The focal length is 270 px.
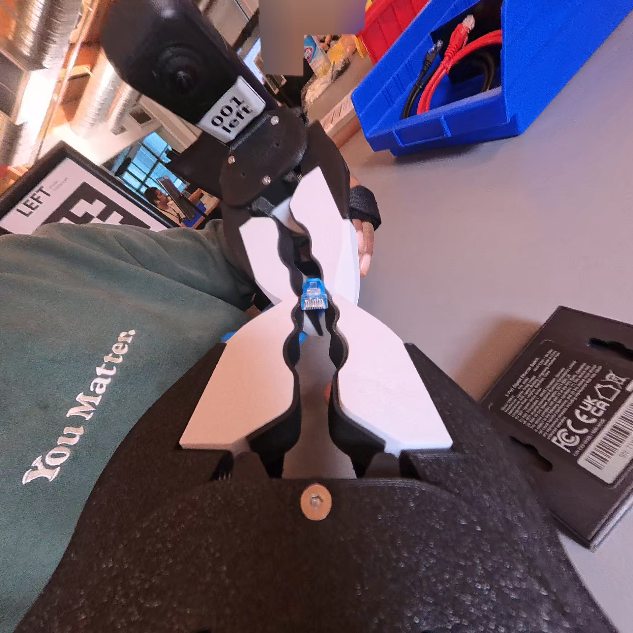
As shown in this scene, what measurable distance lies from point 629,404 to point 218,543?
0.466 ft

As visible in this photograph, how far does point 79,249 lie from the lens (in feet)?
0.930

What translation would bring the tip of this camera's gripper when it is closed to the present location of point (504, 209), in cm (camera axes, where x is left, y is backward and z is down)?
(-15.1, -6.9, -7.7)

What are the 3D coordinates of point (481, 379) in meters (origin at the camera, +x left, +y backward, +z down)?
(-0.097, -0.157, 0.037)

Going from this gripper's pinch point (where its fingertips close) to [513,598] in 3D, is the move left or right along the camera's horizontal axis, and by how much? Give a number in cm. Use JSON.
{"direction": "right", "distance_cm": 2.9}

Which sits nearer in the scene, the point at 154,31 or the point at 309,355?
the point at 154,31

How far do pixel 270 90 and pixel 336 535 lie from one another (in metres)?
3.285

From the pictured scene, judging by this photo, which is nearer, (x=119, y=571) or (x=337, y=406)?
(x=119, y=571)

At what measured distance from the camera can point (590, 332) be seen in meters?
0.117

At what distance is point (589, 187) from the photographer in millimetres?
178

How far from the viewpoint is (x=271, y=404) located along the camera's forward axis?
7.3 centimetres

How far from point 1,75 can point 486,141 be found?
4.588 meters

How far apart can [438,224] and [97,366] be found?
332 millimetres

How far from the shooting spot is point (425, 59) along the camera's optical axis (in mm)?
353

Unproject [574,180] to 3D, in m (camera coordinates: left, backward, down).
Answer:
(-0.182, -0.188, -0.096)

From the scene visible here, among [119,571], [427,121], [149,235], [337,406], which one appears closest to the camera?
[119,571]

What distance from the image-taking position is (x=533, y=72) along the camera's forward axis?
21.9 cm

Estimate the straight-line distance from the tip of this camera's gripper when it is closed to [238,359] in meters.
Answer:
0.066

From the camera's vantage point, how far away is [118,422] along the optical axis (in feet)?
0.692

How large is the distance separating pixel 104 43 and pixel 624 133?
0.311 meters

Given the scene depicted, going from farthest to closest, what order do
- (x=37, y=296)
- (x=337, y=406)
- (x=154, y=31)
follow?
(x=37, y=296) → (x=154, y=31) → (x=337, y=406)

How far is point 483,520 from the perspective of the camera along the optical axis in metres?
0.047

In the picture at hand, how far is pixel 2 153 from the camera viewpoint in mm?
3193

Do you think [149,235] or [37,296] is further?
[149,235]

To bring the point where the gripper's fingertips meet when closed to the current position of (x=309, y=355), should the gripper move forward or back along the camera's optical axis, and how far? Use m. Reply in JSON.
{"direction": "forward", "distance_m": 0.130}

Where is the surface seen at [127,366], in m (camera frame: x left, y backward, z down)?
(0.170, -0.239, 0.045)

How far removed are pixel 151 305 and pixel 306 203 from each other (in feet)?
0.760
